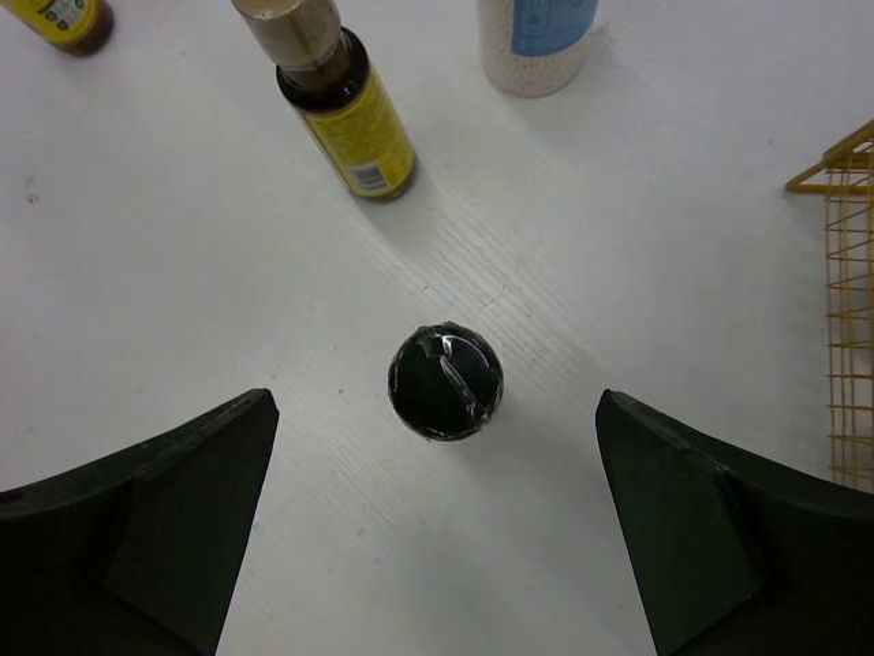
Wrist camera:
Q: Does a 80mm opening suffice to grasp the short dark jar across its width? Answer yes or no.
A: yes
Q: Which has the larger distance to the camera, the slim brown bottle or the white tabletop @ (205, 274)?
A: the white tabletop
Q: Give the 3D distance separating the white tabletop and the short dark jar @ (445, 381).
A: 195mm
